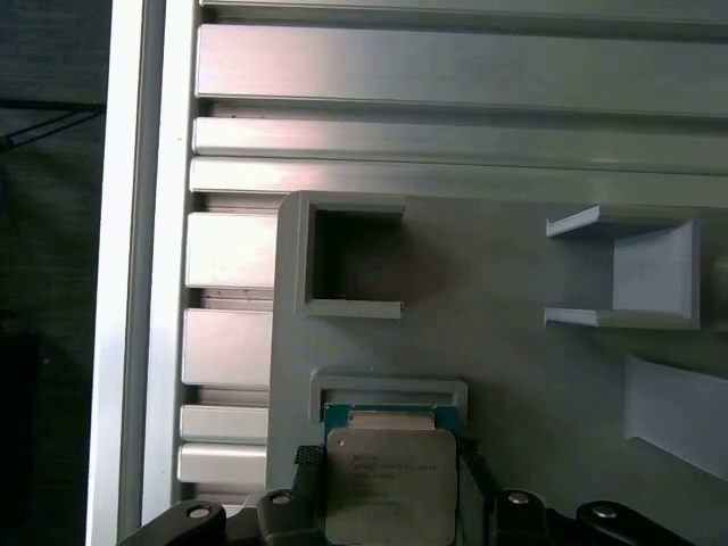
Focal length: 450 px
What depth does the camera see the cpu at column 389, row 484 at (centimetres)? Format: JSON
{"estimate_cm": 14.2}
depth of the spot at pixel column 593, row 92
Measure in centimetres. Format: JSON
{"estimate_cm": 18.8}
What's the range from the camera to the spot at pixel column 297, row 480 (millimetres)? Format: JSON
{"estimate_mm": 125}
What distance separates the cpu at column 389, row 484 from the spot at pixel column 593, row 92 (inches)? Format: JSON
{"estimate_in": 6.9}
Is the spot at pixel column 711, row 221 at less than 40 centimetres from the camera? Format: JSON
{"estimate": true}
